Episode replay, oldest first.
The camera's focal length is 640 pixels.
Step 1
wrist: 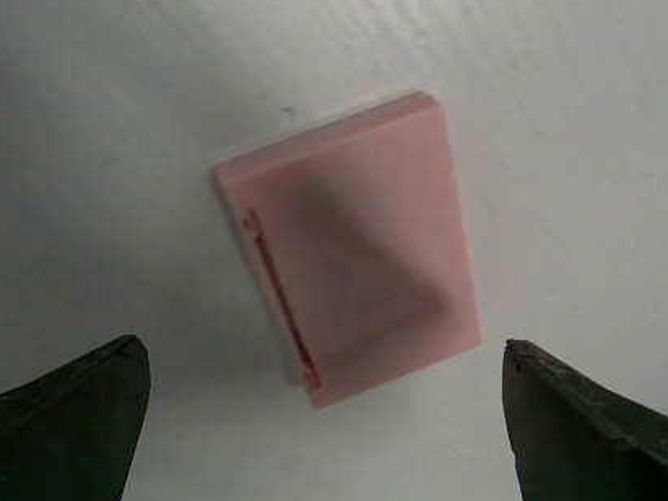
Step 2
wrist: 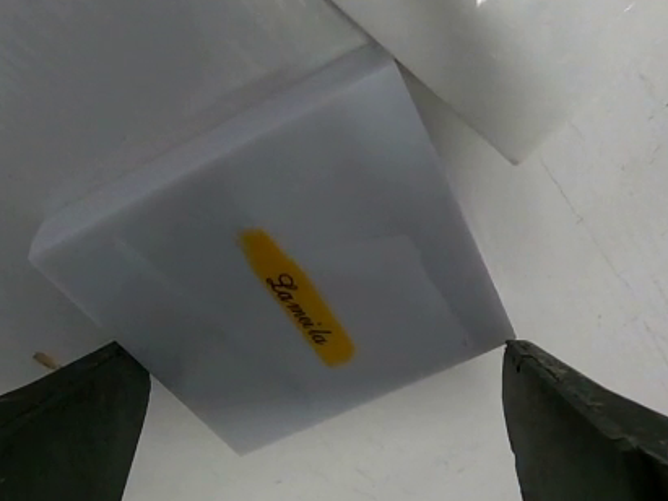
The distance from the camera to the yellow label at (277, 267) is 0.12m.
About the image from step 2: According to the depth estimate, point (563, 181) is 0.14m from the camera.
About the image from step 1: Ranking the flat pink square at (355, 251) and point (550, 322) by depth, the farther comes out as point (550, 322).
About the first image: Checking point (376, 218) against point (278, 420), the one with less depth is point (376, 218).
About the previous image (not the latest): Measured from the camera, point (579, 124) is 0.16m away.
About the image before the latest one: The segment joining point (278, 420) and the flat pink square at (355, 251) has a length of 0.06m.
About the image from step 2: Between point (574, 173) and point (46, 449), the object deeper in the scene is point (574, 173).
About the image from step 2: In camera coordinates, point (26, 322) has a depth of 0.14m.
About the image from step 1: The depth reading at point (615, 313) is 0.20m.
